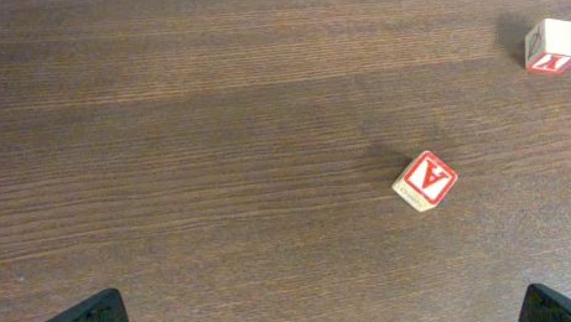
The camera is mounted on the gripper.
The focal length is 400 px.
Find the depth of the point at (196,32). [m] 0.336 m.
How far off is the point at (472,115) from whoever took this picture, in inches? 12.4 in.
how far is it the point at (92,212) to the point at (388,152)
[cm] 22.2 cm.
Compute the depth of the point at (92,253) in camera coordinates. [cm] 29.3 cm.
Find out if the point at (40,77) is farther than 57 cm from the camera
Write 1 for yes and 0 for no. 0
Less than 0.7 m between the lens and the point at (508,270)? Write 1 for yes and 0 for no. 1
